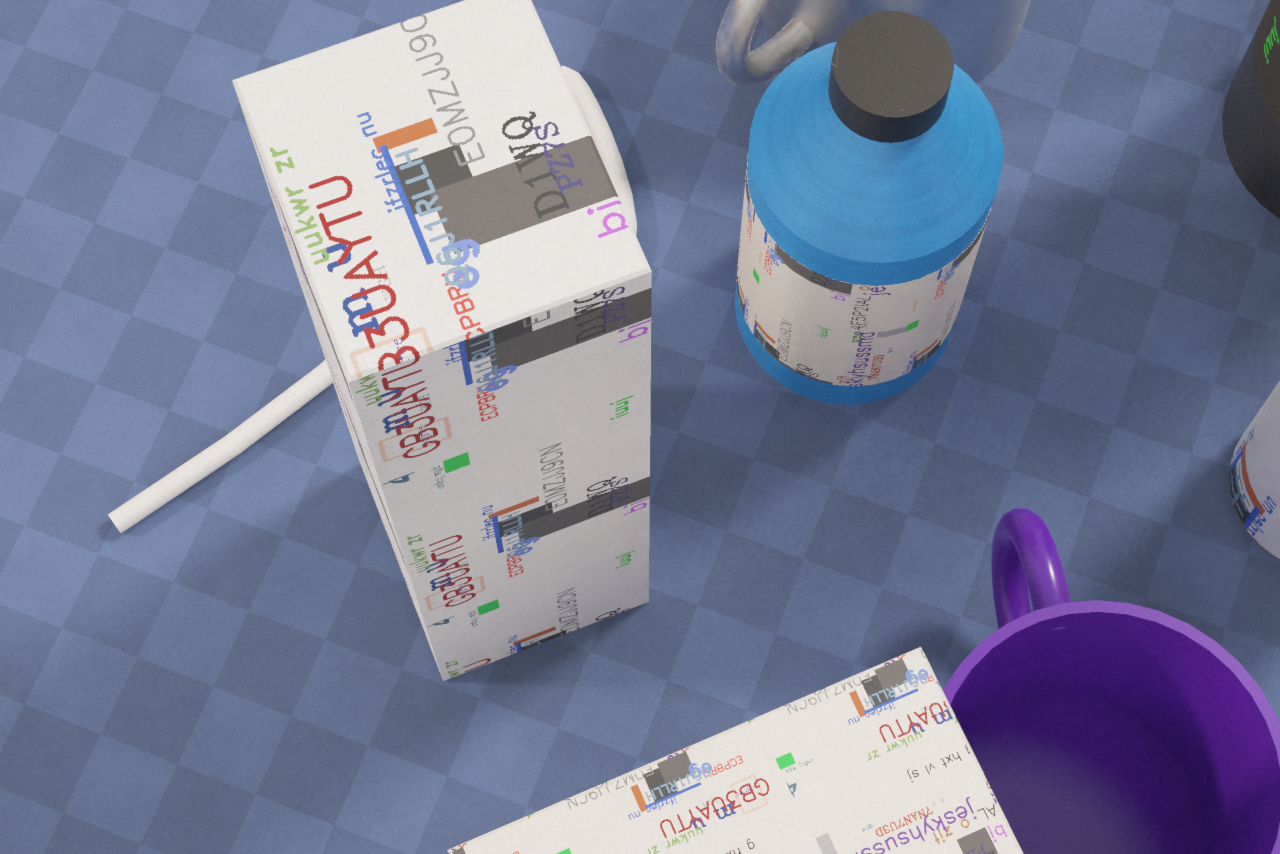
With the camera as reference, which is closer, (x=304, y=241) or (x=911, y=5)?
(x=304, y=241)

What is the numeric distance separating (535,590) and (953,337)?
164mm

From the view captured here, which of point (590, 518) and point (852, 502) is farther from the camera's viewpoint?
point (852, 502)

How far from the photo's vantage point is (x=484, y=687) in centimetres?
65.3

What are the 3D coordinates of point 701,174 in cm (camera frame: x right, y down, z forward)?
(1.9, -7.9, 71.2)

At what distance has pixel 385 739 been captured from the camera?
2.124ft

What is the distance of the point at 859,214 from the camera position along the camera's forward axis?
0.584 metres

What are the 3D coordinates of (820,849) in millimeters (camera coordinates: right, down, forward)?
(37, 87, 469)

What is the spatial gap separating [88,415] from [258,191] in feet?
0.288

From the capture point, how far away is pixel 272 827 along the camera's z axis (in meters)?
0.639

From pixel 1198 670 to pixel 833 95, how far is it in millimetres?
174

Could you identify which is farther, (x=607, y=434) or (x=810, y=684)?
(x=810, y=684)

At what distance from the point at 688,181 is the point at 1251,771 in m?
0.251

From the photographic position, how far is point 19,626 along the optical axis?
0.660 m

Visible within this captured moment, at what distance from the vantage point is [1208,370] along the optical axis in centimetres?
68.8

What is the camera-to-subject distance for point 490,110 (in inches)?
18.21

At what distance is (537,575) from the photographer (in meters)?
0.598
